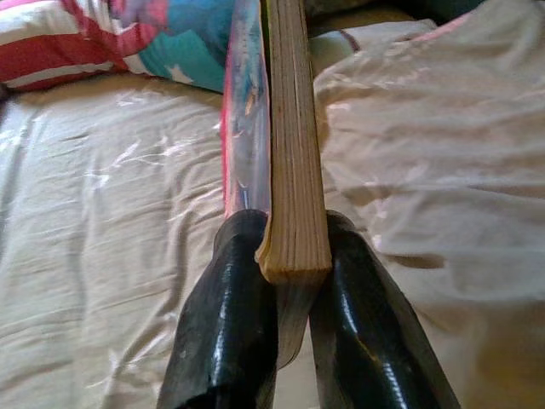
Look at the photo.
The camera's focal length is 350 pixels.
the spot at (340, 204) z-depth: 48.0 cm
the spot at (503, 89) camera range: 40.0 cm
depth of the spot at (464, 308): 25.8 cm
